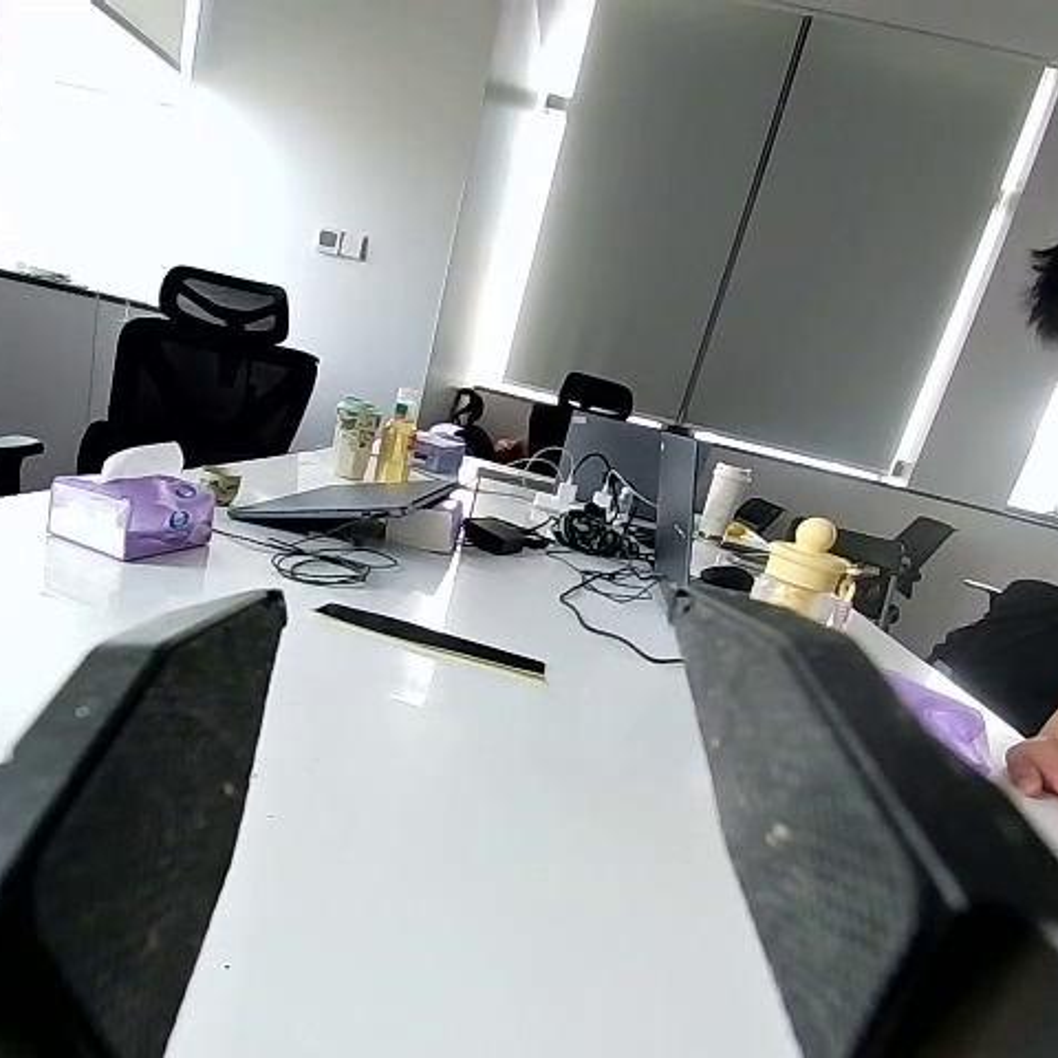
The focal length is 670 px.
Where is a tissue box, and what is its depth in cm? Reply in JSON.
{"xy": [148, 516], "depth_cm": 63.3}
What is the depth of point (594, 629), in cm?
75.2
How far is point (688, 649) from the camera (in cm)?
10.0
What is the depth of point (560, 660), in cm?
63.9
